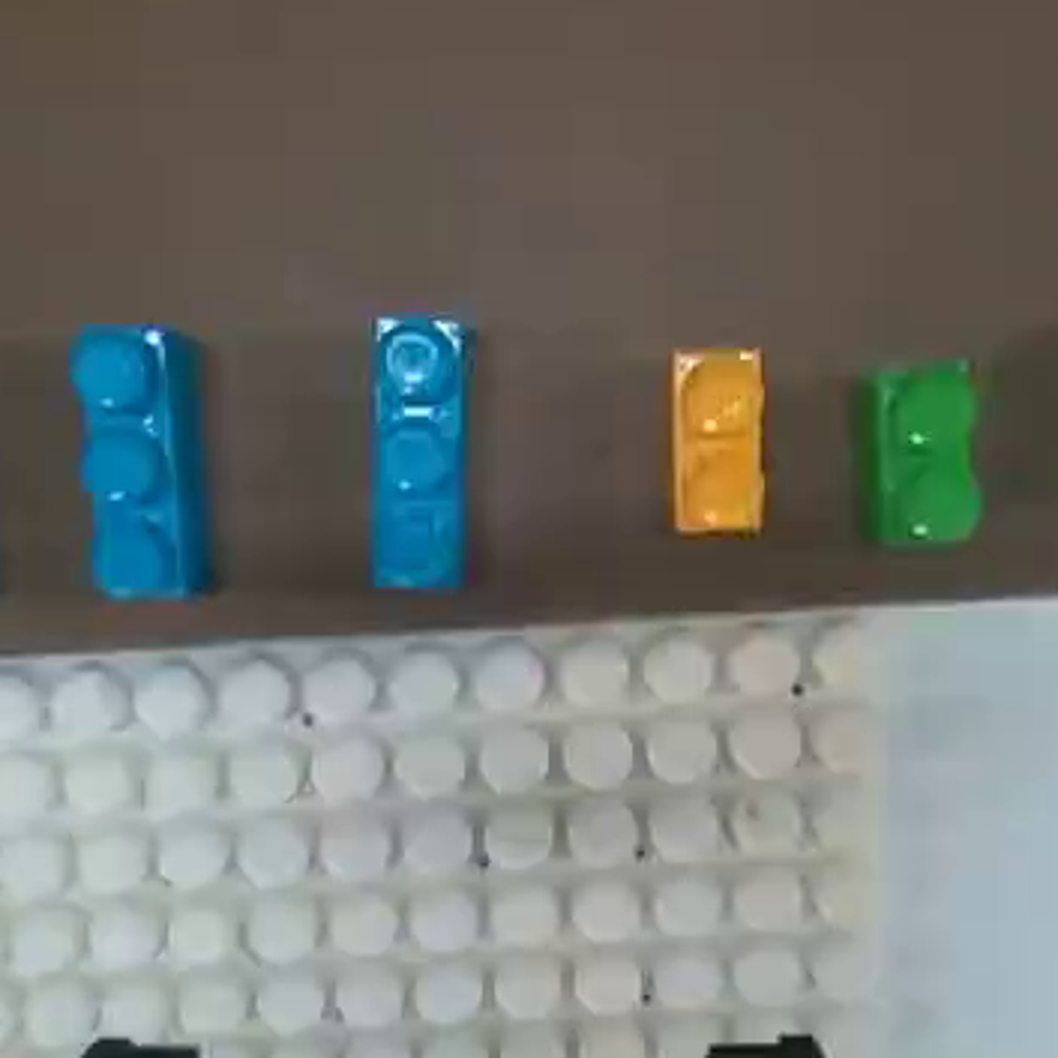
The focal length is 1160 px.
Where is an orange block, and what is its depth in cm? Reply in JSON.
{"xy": [714, 382], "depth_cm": 38.9}
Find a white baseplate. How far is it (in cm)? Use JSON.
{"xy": [454, 891], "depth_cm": 45.0}
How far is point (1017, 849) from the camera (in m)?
0.467
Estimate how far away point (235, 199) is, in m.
0.426
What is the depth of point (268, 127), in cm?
42.0
